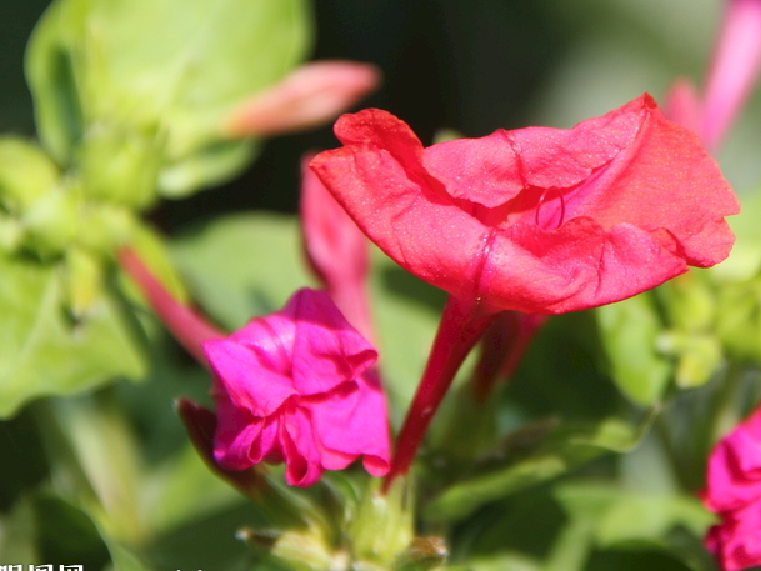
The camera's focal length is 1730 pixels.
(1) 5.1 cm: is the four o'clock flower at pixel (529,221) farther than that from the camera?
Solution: yes
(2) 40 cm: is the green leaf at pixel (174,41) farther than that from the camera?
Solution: no
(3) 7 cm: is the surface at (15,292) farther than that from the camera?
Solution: yes
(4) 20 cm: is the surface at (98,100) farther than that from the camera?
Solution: no
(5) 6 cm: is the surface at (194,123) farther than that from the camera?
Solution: yes
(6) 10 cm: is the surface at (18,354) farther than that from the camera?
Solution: yes
